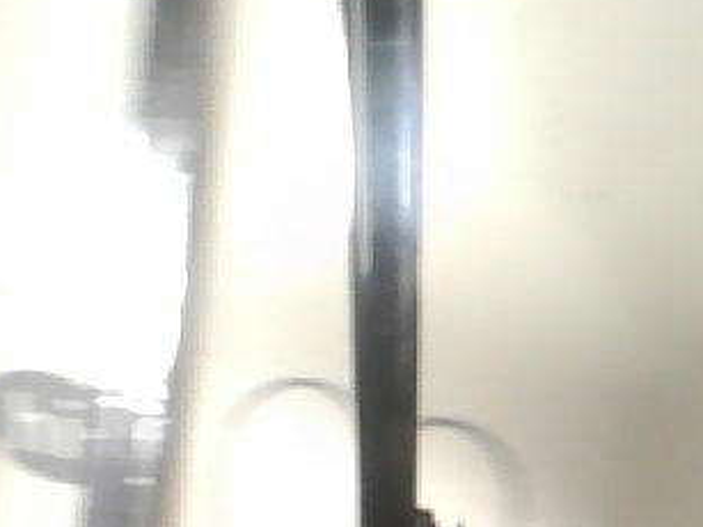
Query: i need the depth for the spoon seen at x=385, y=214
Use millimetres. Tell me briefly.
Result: Maybe 119 mm.
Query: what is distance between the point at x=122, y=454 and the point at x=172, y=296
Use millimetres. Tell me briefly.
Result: Roughly 28 mm in a straight line.
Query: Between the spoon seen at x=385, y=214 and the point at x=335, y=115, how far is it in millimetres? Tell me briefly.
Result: It comes to 49 mm.
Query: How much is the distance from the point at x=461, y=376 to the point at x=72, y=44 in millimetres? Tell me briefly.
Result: 77 mm
